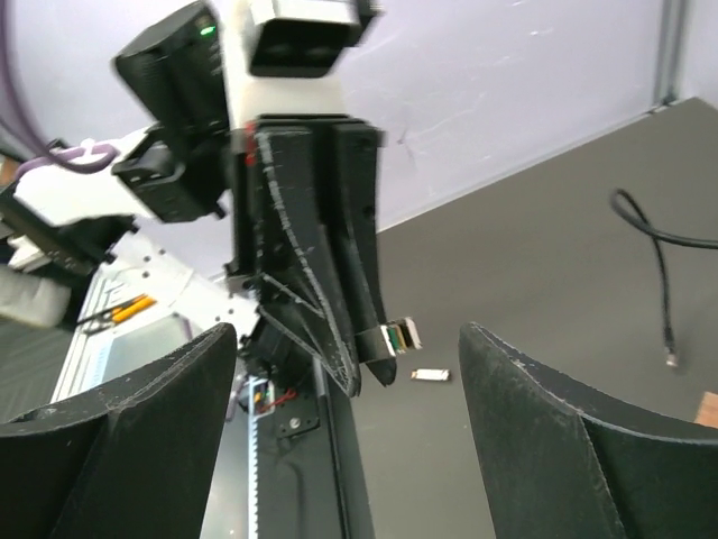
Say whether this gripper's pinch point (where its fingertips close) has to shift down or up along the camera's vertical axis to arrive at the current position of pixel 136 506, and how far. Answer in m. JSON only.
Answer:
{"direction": "down", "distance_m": 0.023}

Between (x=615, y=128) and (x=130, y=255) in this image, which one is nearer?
(x=130, y=255)

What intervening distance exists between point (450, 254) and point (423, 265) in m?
0.049

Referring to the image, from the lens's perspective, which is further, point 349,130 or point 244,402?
point 244,402

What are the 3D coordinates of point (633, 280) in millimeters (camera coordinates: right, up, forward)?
(369, -9, 585)

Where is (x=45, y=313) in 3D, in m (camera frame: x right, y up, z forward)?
(-1.118, -0.145, 1.551)

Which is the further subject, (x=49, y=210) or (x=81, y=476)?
(x=49, y=210)

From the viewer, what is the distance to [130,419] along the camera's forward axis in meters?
0.078

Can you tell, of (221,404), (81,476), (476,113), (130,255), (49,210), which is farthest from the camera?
(476,113)

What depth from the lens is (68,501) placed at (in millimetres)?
61

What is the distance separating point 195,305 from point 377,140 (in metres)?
0.416

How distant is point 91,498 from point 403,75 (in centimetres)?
74.8

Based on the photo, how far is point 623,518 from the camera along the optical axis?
6.3 cm

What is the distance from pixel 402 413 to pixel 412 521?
0.132 m

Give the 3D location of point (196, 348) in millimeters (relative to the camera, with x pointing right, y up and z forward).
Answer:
(-43, -20, 115)

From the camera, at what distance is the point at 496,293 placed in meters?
0.656

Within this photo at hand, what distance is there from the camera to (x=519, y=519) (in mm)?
95

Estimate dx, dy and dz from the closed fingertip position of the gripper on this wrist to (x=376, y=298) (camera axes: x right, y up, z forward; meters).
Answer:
(0.012, 0.008, 0.058)

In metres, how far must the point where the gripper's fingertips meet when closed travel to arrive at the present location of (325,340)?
0.059

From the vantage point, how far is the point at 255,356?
0.585m

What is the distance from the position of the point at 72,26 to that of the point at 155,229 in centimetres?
35.4

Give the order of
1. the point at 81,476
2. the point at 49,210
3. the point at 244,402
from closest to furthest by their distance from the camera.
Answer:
1. the point at 81,476
2. the point at 49,210
3. the point at 244,402

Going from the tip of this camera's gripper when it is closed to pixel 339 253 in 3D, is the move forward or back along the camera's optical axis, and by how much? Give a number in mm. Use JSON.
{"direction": "forward", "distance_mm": 68}

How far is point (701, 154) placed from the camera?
2.190ft

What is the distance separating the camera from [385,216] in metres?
0.914

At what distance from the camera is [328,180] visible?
0.724 ft

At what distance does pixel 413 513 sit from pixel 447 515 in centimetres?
4.0
